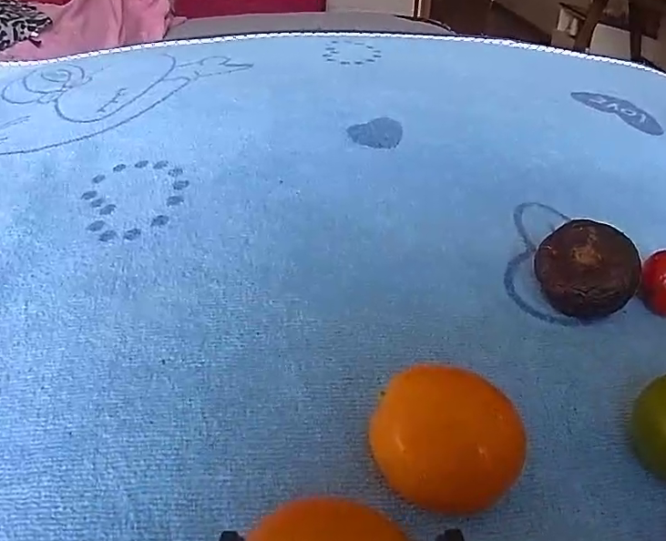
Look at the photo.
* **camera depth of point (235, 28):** 1.929 meters
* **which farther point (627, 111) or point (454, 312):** Point (627, 111)
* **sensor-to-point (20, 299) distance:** 0.190 meters
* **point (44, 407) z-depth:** 0.152 meters
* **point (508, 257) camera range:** 0.225 meters
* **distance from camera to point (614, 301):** 0.189 meters
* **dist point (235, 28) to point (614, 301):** 2.020 meters
